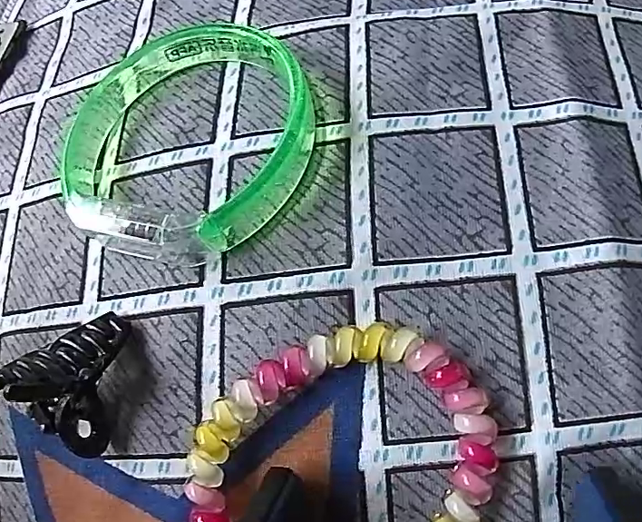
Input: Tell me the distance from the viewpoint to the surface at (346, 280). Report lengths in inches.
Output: 5.4 in
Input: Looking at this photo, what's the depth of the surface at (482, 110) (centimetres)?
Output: 14.7 cm
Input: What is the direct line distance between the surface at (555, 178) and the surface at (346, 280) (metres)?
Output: 0.060 m
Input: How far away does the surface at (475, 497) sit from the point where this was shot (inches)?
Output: 4.2 in
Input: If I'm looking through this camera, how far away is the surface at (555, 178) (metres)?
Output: 0.135 m
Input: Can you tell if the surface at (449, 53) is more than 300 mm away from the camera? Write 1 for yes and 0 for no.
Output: 0
